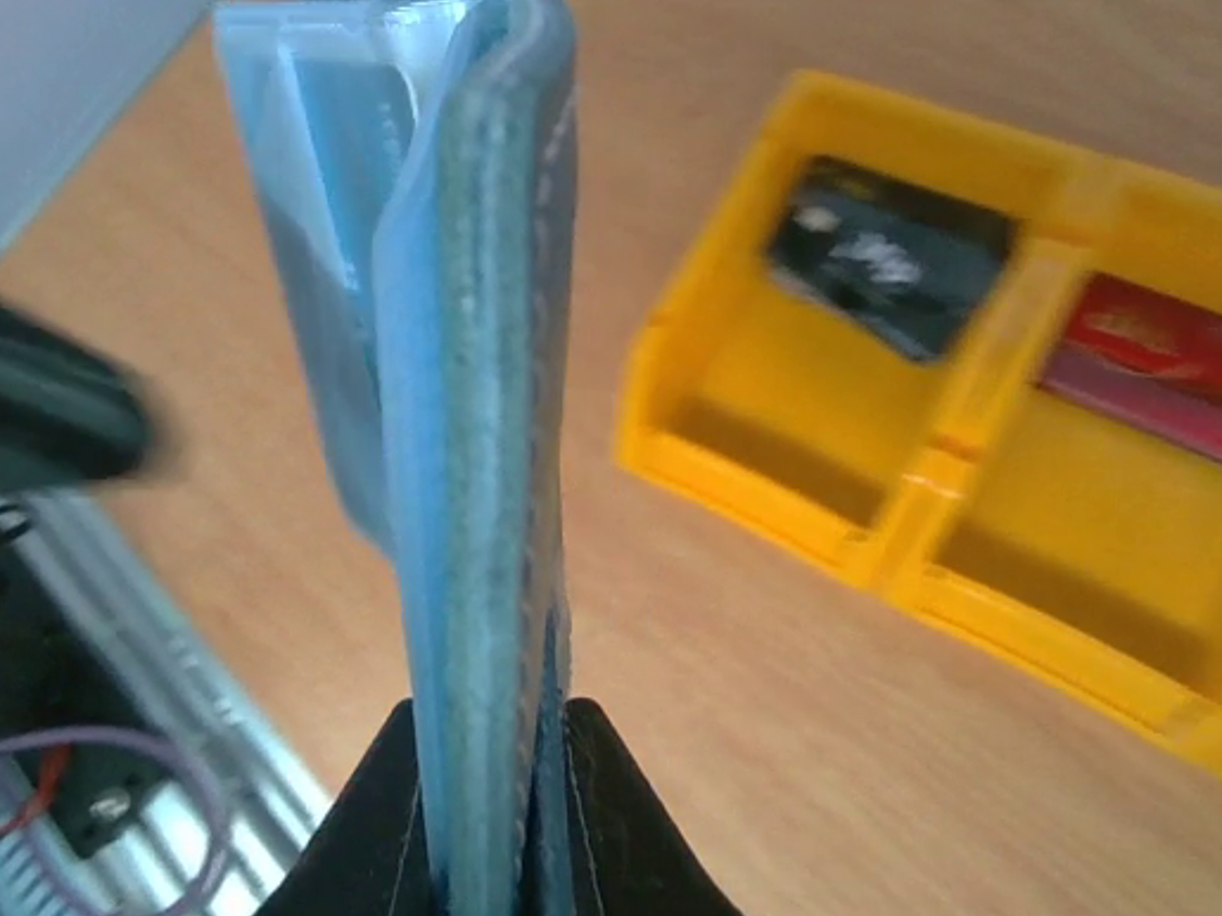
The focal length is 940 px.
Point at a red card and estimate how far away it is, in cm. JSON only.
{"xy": [1173, 352], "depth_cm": 36.7}
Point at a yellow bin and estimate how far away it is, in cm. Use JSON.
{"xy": [686, 411], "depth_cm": 43.2}
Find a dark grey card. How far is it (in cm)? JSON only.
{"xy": [888, 257], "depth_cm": 39.0}
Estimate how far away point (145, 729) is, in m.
0.481
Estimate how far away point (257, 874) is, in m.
0.448
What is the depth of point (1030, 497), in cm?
38.2
